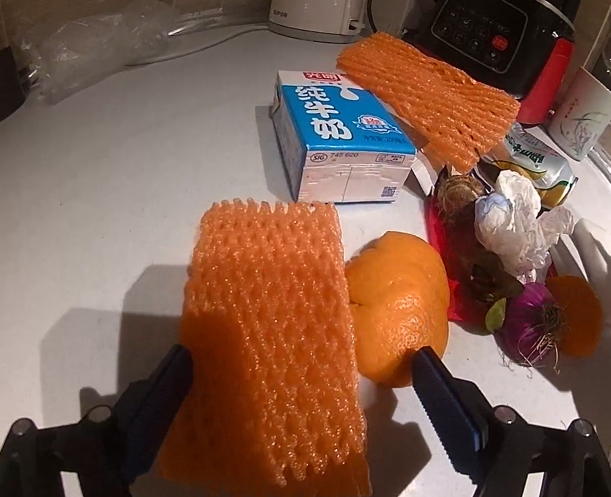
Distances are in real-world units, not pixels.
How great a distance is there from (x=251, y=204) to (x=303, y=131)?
0.046 m

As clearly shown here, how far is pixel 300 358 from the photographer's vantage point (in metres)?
0.106

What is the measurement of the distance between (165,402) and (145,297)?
6.7 cm

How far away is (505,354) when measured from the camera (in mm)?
139

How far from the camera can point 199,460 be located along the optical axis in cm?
8.5

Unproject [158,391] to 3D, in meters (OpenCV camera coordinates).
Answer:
(-0.044, 0.042, 0.077)

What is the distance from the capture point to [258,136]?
21.5cm

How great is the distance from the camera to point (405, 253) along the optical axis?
5.40 inches

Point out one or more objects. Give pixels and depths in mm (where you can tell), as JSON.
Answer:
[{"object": "orange foam net sleeve", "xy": [270, 341]}, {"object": "orange peel", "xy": [400, 305], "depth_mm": 122}, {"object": "milk carton", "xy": [336, 141], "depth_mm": 149}]

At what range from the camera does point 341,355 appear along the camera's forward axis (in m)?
0.107

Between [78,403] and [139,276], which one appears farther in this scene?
[139,276]

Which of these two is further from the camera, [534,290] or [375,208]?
[375,208]

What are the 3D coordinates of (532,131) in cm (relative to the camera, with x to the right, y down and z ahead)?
(33.2, -17.9, 34.4)

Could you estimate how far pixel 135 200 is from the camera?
167 mm

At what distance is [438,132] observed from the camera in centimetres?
17.6

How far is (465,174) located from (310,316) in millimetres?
137

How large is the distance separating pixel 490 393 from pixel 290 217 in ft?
0.445

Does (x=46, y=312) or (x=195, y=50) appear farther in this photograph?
(x=195, y=50)
